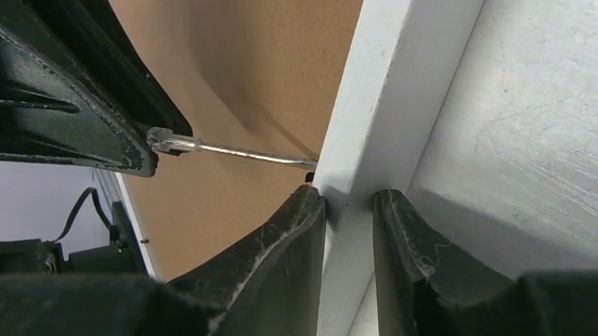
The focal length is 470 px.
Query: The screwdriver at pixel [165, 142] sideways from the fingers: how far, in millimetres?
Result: About 72 mm left, I think.
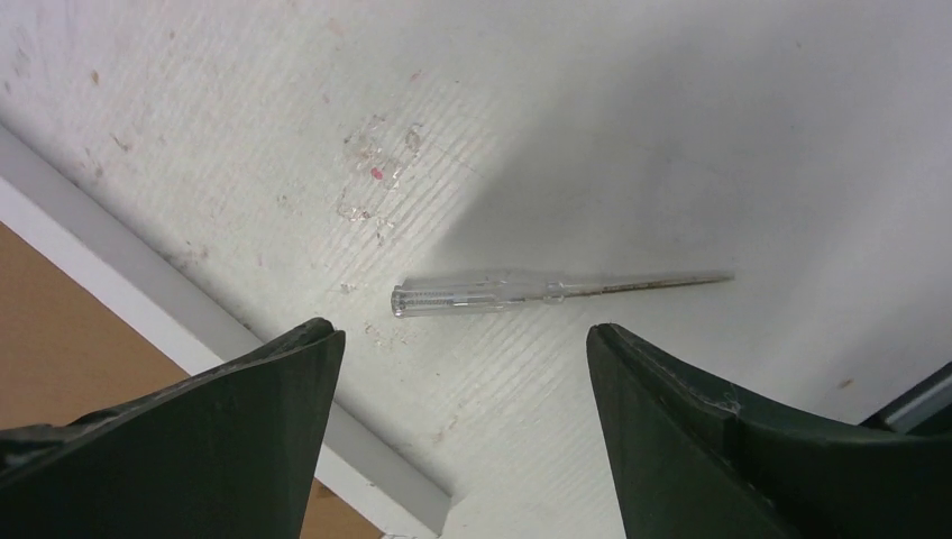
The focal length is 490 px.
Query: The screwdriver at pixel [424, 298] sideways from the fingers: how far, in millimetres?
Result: About 17 mm left, I think.
